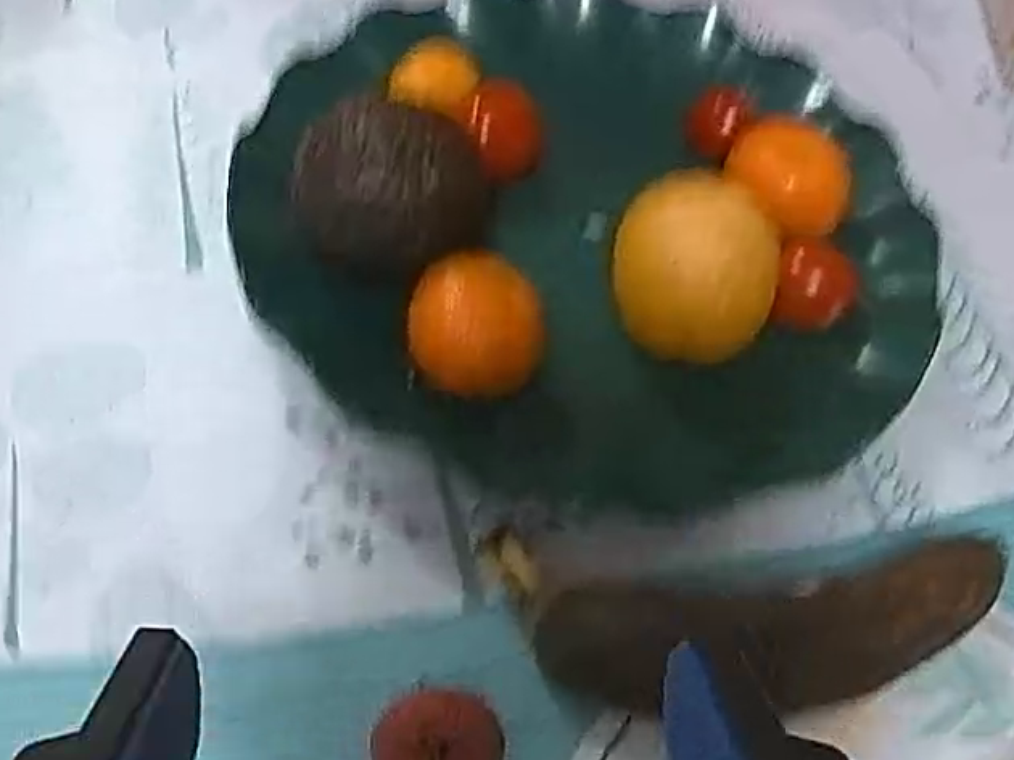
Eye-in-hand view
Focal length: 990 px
Looking at the green plate at <617, 425> and the small orange at <474, 309>, the one that is larger in real life is the green plate.
To reach the reddish fruit at <813, 289>, the green plate at <617, 425> would have to move horizontally in the image, toward the right.
from the camera's view, the reddish fruit at <813, 289> is, relative to the small orange at <474, 309>, on the right.
Looking at the image, the green plate at <617, 425> is positioned relative to the small orange at <474, 309> in this vertical direction: down.
Toward the green plate at <617, 425>, the reddish fruit at <813, 289> must move in the image in this vertical direction: down.
